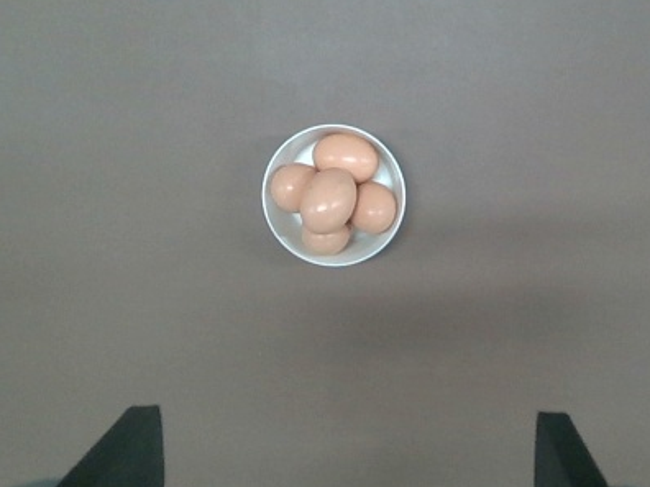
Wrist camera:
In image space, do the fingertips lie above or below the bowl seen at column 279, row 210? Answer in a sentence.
The fingertips appear below the bowl seen at column 279, row 210 in the picture.

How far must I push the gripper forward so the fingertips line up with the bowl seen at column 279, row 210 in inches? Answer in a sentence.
In the pointing direction, the distance still to close between the jaws and the bowl seen at column 279, row 210 is 15.2 in.

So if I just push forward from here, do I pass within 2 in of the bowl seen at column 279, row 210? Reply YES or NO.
NO

